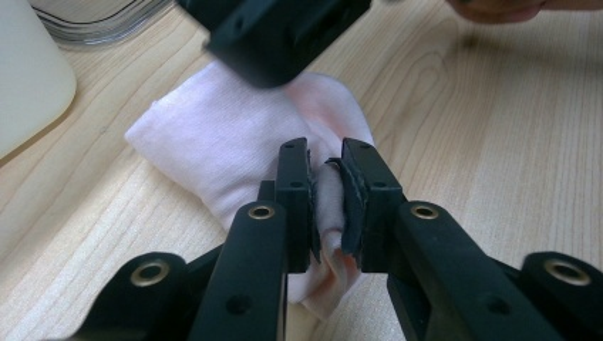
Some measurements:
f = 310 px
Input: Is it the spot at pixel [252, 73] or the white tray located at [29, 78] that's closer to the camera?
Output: The closer one is the spot at pixel [252, 73].
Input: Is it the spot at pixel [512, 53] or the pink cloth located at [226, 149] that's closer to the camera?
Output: The closer one is the pink cloth located at [226, 149].
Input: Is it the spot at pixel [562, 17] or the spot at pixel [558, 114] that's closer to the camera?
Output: The closer one is the spot at pixel [558, 114].
